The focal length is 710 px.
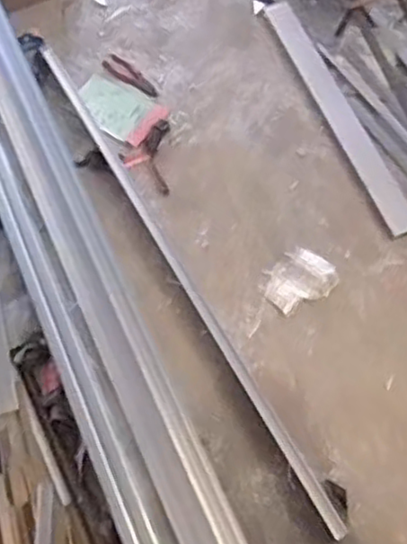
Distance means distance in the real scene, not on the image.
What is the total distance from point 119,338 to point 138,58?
733 mm

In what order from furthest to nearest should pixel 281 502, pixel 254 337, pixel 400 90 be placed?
pixel 400 90 > pixel 254 337 > pixel 281 502

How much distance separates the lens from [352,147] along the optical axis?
1566mm

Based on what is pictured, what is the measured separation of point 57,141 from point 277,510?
2.890 ft

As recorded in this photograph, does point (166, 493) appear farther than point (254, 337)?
No

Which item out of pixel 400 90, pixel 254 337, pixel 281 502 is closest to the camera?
pixel 281 502

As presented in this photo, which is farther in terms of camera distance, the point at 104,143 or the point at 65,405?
the point at 104,143

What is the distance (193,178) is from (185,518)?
0.727m

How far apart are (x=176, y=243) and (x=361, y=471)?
23.23 inches

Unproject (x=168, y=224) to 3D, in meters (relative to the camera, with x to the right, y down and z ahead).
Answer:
(-0.076, -0.102, 1.526)

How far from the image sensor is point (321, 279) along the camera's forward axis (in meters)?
1.435

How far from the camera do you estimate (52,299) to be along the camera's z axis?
1.432 metres

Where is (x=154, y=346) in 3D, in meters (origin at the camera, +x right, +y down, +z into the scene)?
(-0.096, 0.147, 1.389)

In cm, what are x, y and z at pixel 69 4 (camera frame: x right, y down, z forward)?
(-34.0, -67.6, 180.5)

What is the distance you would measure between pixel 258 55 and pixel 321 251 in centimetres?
53.0

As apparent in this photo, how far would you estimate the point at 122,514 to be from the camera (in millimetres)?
1273

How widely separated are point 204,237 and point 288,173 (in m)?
0.243

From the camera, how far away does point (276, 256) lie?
4.908 ft

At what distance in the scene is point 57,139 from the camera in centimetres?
153.3

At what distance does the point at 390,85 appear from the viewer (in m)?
1.615

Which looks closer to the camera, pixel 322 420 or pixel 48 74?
pixel 322 420

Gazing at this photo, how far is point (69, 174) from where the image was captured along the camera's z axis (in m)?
1.514

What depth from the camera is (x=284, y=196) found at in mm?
1552
